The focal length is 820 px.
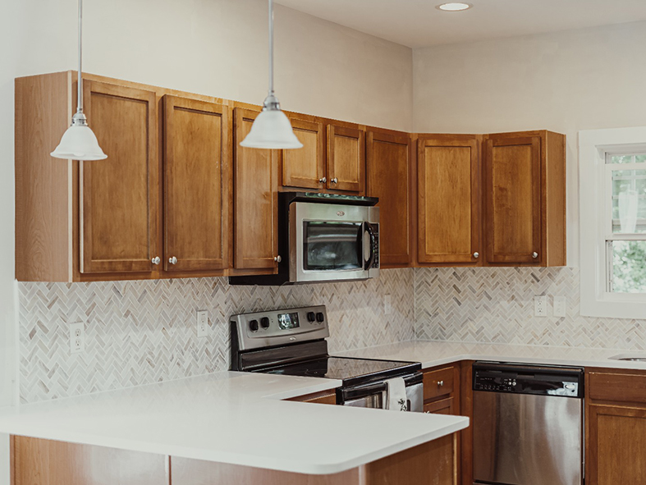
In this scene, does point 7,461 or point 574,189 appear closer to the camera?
point 7,461

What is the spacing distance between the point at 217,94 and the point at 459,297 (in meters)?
2.26

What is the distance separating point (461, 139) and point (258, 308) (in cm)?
166

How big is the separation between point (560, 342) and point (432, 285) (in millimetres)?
909

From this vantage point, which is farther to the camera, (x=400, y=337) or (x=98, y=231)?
(x=400, y=337)

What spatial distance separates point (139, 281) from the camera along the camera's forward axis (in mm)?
3541

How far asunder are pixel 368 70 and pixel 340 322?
1.56 metres

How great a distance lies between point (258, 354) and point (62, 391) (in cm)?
109

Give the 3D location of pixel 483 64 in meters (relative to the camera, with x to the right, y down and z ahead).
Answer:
(1.03, -1.14, 5.28)

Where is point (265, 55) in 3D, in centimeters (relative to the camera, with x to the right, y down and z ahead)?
(-29, -96, 423)

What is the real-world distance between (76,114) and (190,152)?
2.77 feet

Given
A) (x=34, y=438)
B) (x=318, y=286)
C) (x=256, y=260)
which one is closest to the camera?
(x=34, y=438)

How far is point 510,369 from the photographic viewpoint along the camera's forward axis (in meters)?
4.54

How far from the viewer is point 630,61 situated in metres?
4.80

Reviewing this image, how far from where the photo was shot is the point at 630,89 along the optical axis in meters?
4.79

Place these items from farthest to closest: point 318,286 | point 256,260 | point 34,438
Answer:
point 318,286 > point 256,260 > point 34,438

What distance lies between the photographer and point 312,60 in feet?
15.0

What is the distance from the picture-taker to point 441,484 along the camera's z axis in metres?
2.68

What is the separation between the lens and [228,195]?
352 cm

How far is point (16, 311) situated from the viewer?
304 centimetres

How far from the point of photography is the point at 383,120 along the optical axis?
5.18 meters

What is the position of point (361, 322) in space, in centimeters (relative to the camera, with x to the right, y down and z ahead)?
(23, 48, 494)

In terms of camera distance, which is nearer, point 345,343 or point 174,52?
point 174,52
